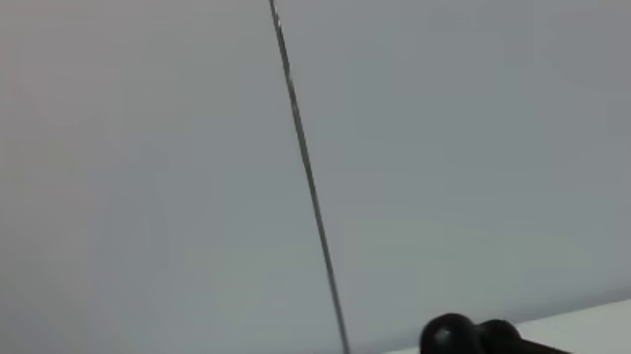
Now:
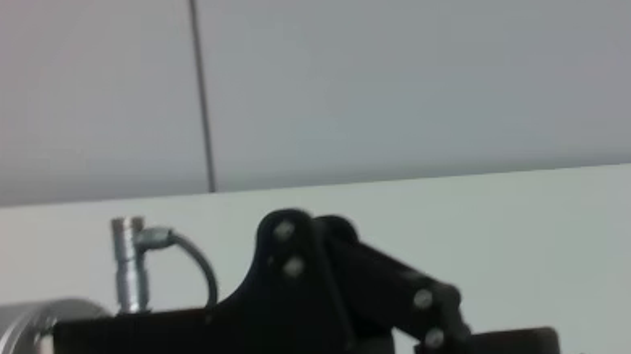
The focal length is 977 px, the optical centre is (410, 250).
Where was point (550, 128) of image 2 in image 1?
out of view
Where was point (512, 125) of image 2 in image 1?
[619, 255]
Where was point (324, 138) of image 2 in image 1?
[444, 294]
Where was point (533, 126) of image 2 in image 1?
out of view
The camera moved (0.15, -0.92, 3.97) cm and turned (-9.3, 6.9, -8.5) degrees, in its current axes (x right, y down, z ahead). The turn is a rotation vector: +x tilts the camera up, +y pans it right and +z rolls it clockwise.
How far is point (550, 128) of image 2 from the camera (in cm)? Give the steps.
Same point in image 1: out of view, so can't triangulate
Estimated depth ≈ 71.7 cm
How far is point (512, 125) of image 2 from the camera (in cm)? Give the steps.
Same point in image 1: (619, 255)
Lens distortion: small
Without the rotation = (619, 255) rotated by (9.3, -6.9, 8.5) degrees = (509, 119)
Parallax in y = 119 − 125 = -6 px, too small to triangulate
Estimated depth ≈ 70.9 cm
